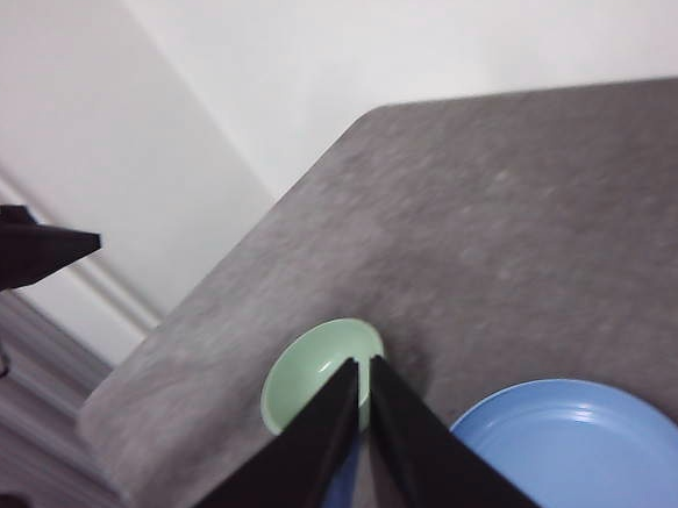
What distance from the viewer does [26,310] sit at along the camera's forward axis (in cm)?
123.7

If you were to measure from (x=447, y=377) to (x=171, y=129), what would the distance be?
1.080 meters

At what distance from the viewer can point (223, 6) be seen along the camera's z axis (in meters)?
1.114

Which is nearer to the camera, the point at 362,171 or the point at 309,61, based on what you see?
the point at 362,171

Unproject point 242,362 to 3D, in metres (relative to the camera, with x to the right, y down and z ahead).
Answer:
(-0.124, 0.139, 0.682)

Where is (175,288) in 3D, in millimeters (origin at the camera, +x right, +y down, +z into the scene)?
(-439, 93, 1430)

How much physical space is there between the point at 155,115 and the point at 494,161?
91.8cm

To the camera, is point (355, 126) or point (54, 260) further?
point (355, 126)

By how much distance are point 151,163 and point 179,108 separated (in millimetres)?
156

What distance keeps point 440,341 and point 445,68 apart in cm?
52.5

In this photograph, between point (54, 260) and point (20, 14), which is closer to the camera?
point (54, 260)

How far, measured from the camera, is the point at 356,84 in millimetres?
1029

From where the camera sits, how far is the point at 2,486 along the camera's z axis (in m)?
1.196

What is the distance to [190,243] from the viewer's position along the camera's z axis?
143.0 centimetres

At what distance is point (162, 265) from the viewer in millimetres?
1397

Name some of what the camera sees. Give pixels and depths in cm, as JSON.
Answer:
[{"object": "plate", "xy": [591, 452], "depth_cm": 38.5}, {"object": "bowl", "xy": [312, 372], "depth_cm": 58.4}]

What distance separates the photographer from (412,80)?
36.82 inches

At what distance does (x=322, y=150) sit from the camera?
125.0 centimetres
